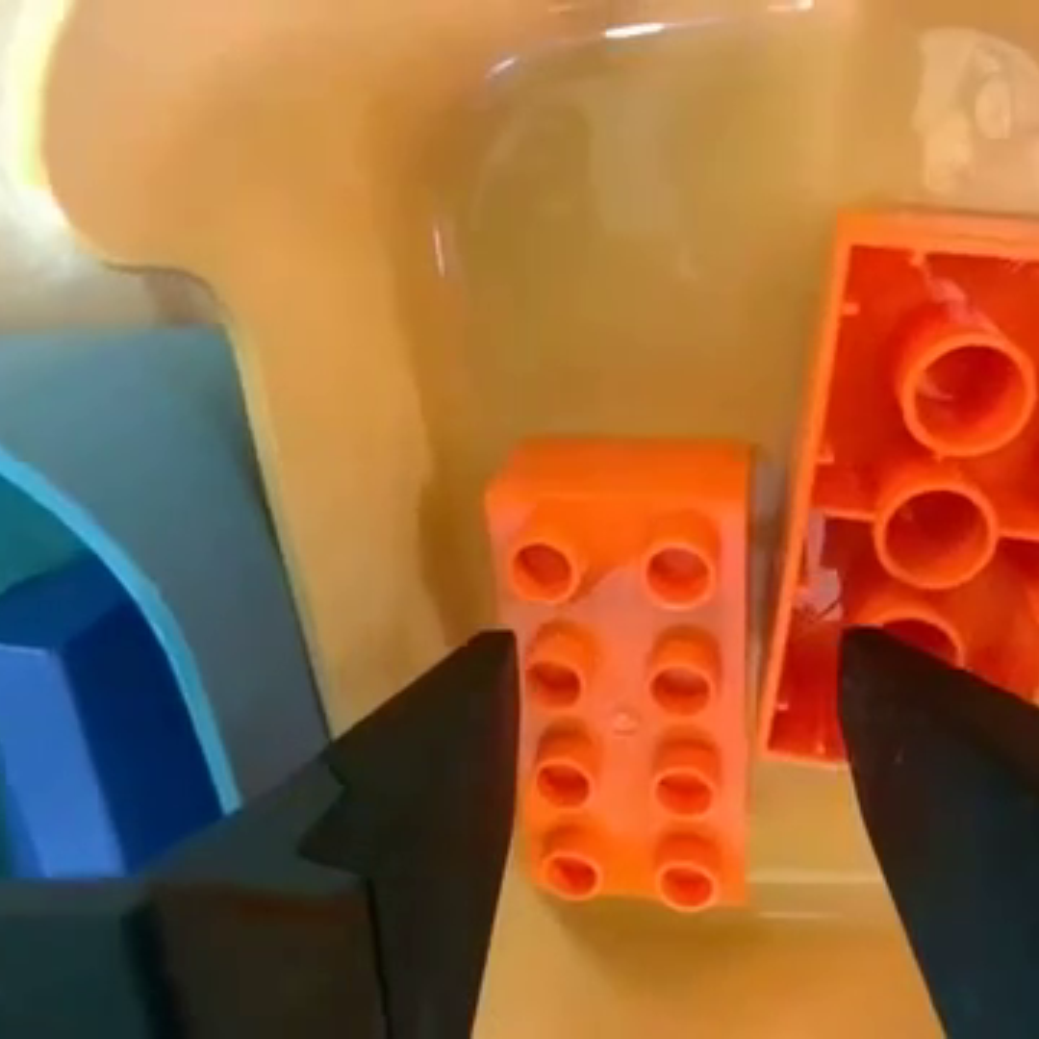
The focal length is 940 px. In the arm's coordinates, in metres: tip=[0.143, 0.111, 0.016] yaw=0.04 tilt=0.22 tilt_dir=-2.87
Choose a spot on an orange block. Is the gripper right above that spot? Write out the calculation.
Orange block: at (627, 665)
Where the gripper would land: (694, 665)
Offset right in the image: about -0.008 m
Offset up in the image: about -0.002 m
Image right, in the arm's axes = (cos(yaw), sin(yaw)) = (cos(0.04), sin(0.04)) = (0.999, 0.040)
Image up, in the arm's axes = (-sin(yaw), cos(yaw)) = (-0.040, 0.999)
Move = offset right * image right + offset up * image up = -0.008 * (0.999, 0.040) + (-0.002) * (-0.040, 0.999) = (-0.008, -0.002) m
Goal = tip + move = (0.143, 0.111) + (-0.008, -0.002) = (0.135, 0.109) m
Distance to move = sqrt((-0.008)^2 + (-0.002)^2) = 0.008 m
Lined up (within 0.02 m)? 0.008 < 0.02, so yes
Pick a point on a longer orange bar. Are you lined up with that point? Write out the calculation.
Longer orange bar: at (971, 474)
Where the gripper would land: (694, 665)
Offset right in the image: about 0.029 m
Offset up in the image: about 0.024 m
Image right, in the arm's axes = (cos(yaw), sin(yaw)) = (cos(0.04), sin(0.04)) = (0.999, 0.040)
Image up, in the arm's axes = (-sin(yaw), cos(yaw)) = (-0.040, 0.999)
Move = offset right * image right + offset up * image up = 0.029 * (0.999, 0.040) + 0.024 * (-0.040, 0.999) = (0.028, 0.025) m
Goal = tip + move = (0.143, 0.111) + (0.028, 0.025) = (0.171, 0.136) m
Distance to move = sqrt(0.028^2 + 0.025^2) = 0.038 m
Lined up (within 0.02 m)? 0.038 >= 0.02, so no
